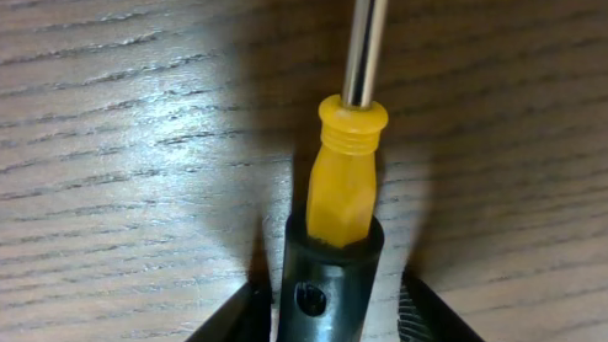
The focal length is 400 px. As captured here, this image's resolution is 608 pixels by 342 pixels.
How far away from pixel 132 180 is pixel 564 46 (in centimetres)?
8.0

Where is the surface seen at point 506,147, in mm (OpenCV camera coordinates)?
(37, -4, 71)

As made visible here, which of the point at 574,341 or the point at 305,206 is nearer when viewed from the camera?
the point at 305,206

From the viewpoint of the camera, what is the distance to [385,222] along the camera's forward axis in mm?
82

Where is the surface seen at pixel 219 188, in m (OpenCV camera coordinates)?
(-0.016, 0.003, 0.079)

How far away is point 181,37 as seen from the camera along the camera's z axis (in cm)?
6.3

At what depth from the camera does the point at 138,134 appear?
0.073 metres

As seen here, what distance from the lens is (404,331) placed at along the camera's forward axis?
91 millimetres

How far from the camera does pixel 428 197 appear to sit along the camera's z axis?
0.078 m

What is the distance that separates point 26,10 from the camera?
6.2 centimetres

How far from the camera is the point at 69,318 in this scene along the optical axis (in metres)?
0.104

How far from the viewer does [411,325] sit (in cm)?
8.2

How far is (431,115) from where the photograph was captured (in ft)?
0.224

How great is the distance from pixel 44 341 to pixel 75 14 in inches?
3.56

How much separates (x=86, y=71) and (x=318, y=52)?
38 millimetres

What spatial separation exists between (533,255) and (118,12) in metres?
0.093

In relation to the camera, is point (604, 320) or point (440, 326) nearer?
point (440, 326)

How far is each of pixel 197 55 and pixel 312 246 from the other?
1.47 inches

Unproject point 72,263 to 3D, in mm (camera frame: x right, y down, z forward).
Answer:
(-52, 21, 93)

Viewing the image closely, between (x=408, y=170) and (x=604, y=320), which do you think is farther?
(x=604, y=320)
